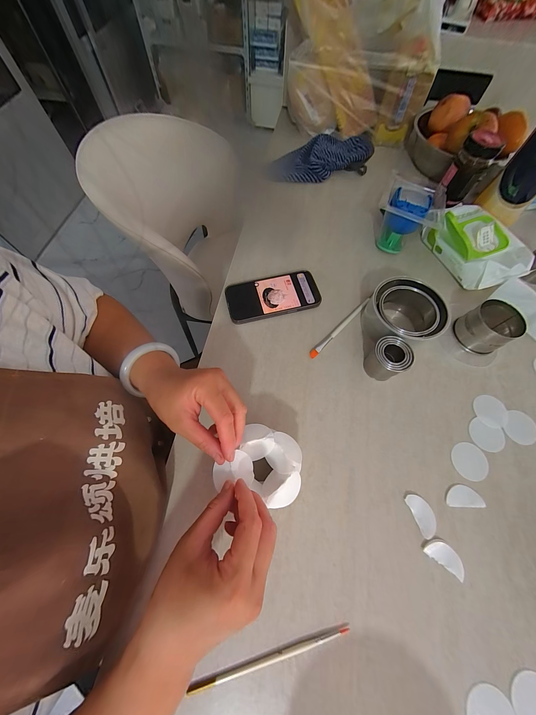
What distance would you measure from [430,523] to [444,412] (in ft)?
0.498

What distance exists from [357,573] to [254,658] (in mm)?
138

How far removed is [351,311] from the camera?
42.3cm

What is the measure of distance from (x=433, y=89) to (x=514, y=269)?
53.0cm

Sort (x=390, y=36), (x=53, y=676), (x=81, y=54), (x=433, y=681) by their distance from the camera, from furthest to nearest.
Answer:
(x=81, y=54) → (x=390, y=36) → (x=433, y=681) → (x=53, y=676)

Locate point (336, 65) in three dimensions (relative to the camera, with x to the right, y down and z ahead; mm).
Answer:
(145, -614, 524)

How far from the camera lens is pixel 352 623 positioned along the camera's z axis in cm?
25.7

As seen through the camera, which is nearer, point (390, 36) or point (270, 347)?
point (270, 347)

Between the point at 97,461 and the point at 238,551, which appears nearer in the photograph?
the point at 238,551

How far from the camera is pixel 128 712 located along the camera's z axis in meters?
0.157

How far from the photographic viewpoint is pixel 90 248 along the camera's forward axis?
5.011 ft

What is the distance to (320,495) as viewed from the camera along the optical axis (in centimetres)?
30.7

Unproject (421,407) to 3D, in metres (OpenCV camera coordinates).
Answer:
(0.231, 0.076, 0.361)

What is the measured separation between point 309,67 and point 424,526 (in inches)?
34.54

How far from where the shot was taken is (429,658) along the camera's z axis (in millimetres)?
247

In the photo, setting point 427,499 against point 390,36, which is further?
point 390,36

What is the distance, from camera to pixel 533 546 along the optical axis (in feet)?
0.955

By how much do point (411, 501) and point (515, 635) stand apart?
15.6 centimetres

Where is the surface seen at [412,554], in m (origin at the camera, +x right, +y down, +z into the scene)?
(0.175, 0.239, 0.285)

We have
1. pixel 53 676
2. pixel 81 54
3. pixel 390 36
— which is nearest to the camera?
pixel 53 676

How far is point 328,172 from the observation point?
0.561 meters

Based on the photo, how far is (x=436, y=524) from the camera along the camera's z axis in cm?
29.6

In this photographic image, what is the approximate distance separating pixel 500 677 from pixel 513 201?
68.6 centimetres
